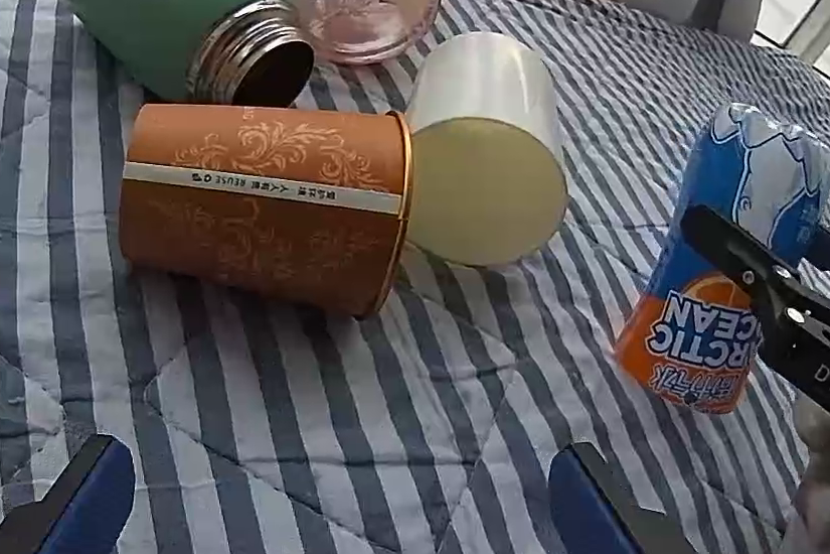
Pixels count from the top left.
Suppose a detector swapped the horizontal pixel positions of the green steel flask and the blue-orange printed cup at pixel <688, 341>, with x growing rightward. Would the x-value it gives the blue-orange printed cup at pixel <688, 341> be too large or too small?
too small
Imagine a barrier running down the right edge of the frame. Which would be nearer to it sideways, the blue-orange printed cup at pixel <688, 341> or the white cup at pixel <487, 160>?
the blue-orange printed cup
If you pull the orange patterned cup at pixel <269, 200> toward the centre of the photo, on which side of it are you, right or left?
right
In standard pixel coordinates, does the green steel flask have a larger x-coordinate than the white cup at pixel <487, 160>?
no
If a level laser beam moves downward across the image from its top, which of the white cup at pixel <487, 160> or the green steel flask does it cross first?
the green steel flask
